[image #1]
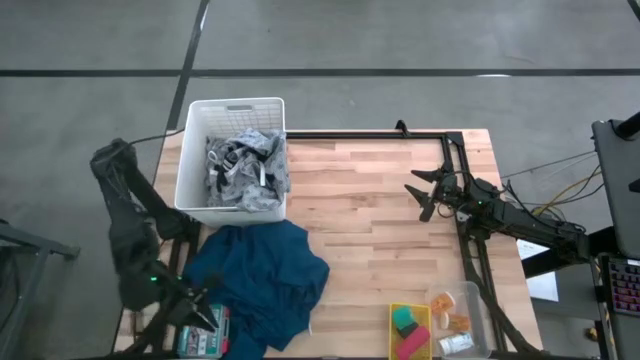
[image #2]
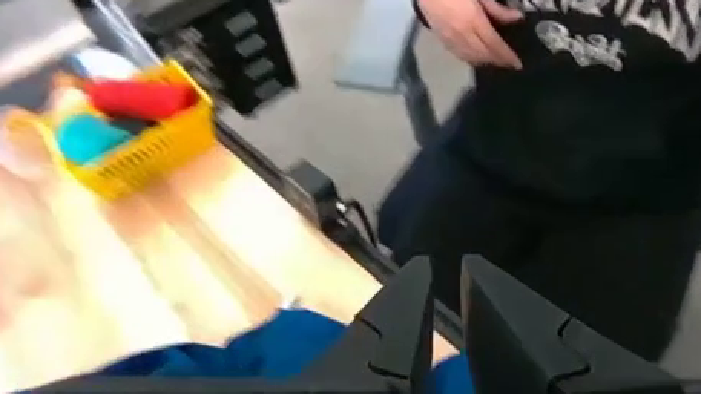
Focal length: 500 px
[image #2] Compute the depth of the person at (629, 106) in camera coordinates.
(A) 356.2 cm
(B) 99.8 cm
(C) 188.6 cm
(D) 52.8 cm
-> D
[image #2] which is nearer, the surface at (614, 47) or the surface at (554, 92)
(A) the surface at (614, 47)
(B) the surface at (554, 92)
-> A
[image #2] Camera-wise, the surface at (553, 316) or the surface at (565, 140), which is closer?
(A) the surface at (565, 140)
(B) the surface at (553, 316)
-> B
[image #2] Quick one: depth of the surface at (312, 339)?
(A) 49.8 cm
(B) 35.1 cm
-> B
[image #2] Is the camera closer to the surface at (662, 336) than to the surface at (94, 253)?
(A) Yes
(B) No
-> B
